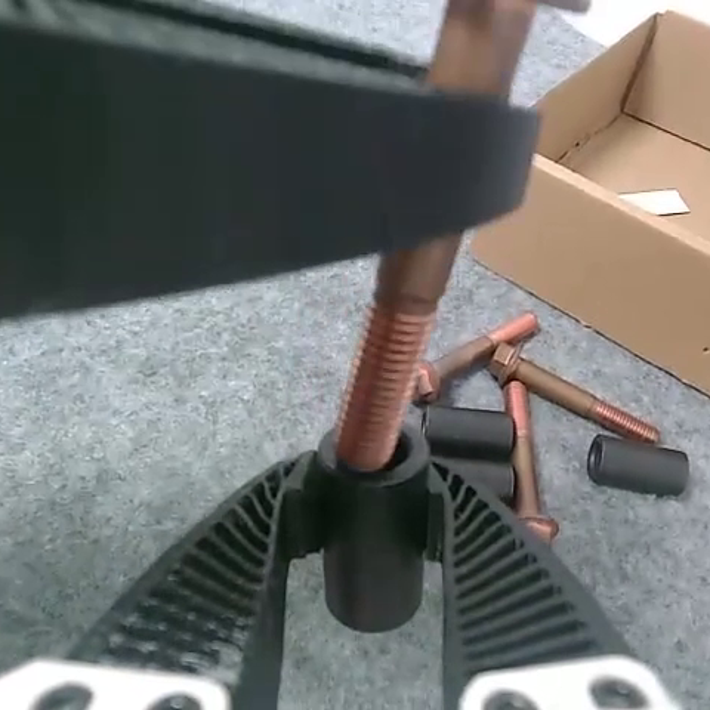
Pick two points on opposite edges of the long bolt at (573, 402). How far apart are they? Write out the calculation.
Actual size ≈ 7.0 cm
Endpoints: (493, 356), (637, 440)
Size in the image = √((637 − 493)² + (440 − 356)²) = 167 px
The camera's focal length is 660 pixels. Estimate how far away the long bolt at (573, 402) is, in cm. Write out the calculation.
Distance = focal length × actual size / size in the image = 660 × 7.0 / 167 = 27.7 cm
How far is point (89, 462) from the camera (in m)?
0.253
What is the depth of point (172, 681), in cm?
7.0
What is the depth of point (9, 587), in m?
0.223
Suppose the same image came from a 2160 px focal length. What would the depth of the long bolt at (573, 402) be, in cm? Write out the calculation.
Distance = focal length × actual size / size in the image = 2160 × 7.0 / 167 = 90.5 cm
